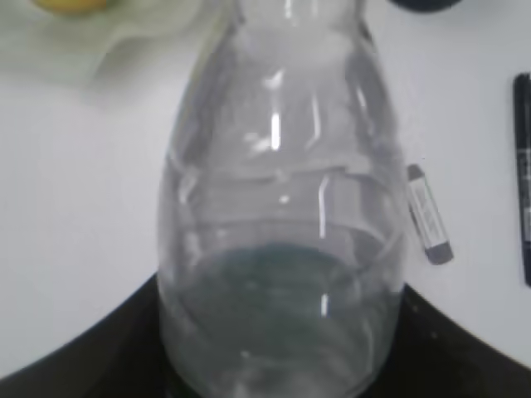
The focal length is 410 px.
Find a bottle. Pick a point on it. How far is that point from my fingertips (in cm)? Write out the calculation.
Where the fingertips would meet: at (274, 304), depth ≈ 12.0 cm
Bottle: at (314, 132), depth ≈ 28.0 cm
Ahead = object depth - fingertip depth = 28.0 - 12.0 = 16.0 cm
Right of the fingertips ≈ 3.1 cm
Down from the fingertips ≈ -7.1 cm
Straight-line distance = √(ahead² + right² + down²) = √(16.0² + 3.1² + (-7.1)²) = 17.8 cm
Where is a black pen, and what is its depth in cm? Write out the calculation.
Pixel: (523, 83)
Edge pixels: (522, 74), (522, 251)
Apparent size = 251 - 74 = 177 px
True size ≈ 11.7 cm
Distance from the camera = focal length × true size / apparent size = 410 × 11.7 / 177 = 27.1 cm
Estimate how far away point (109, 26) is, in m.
0.263
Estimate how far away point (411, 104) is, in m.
0.270
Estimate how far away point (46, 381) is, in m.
0.064
